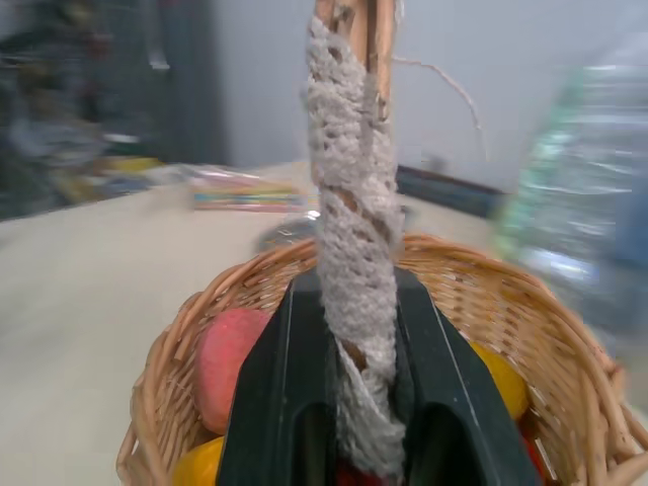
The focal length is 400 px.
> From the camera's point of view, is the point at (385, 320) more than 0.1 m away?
no
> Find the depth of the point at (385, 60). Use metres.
0.064 m
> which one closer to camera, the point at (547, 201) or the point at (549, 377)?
the point at (549, 377)
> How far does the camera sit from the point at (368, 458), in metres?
0.061 m
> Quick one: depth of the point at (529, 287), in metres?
0.226 m
